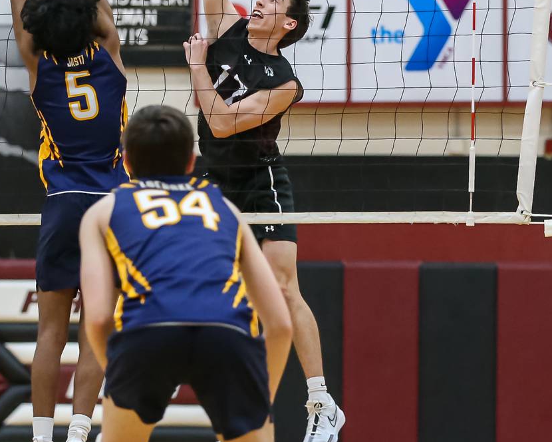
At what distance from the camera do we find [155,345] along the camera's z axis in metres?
7.47

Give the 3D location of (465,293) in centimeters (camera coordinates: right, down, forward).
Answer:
(130, 49, 1789)

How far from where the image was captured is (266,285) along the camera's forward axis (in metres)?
7.81

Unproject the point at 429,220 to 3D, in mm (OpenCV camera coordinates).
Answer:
(722, -2, 12331)

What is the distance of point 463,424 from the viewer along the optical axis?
17.9 m

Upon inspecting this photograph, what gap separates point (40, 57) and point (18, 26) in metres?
0.15

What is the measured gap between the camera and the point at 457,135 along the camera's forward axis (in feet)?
59.8

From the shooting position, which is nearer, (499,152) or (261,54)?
(261,54)

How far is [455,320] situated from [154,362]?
34.5 ft

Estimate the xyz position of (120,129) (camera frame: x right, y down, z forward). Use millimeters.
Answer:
(-625, -368, 10500)

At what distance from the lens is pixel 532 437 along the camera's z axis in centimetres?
1787

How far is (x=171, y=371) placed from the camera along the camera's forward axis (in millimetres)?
7564

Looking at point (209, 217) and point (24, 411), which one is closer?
point (209, 217)

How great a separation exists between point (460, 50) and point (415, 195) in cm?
128

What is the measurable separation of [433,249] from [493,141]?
0.87 metres

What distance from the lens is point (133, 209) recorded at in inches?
307

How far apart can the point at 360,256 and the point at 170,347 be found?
11084 millimetres

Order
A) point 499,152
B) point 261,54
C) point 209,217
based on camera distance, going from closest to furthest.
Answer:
point 209,217 < point 261,54 < point 499,152

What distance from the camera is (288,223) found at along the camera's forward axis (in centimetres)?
1189

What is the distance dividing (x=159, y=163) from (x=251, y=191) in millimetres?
3875

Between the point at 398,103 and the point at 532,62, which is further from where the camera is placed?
the point at 398,103

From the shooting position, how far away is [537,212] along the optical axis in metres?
18.4

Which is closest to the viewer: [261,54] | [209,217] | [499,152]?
[209,217]
